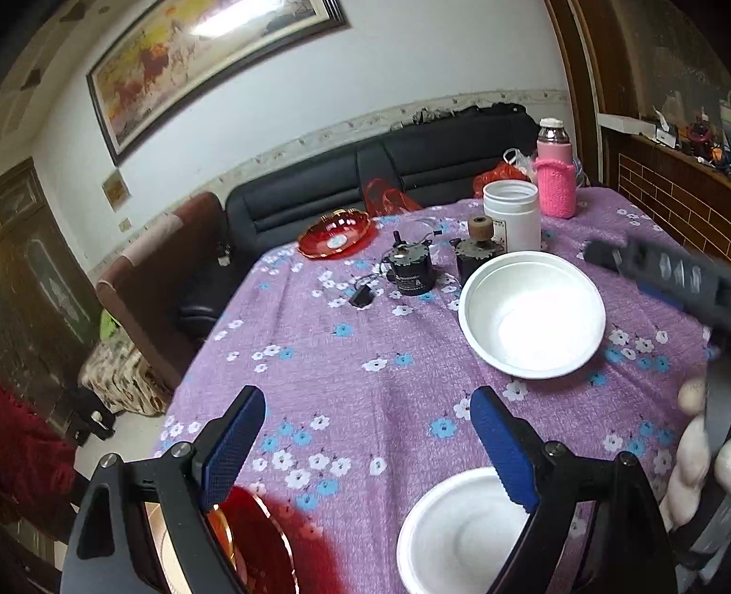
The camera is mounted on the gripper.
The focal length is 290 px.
- Camera distance of the spot at x=406, y=155?
- 49.9 inches
- Say whether the small white foam bowl seen at x=456, y=537 is located less than 14 inches from the camera that shot this. Write 1 for yes and 0 for no.
- 1
- Which of the spot at x=365, y=508 and the spot at x=280, y=412 is at the front, depth-wise?
- the spot at x=365, y=508
